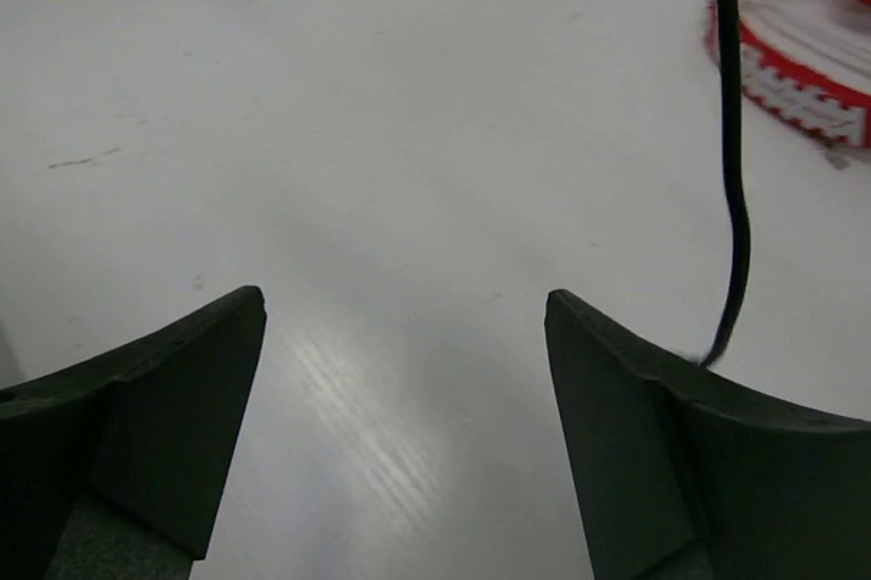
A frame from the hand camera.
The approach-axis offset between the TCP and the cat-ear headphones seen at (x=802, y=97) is 6.5 in.
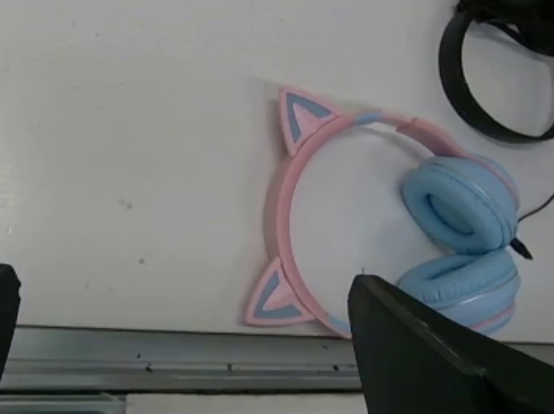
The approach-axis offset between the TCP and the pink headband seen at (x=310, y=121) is 10.0 in.
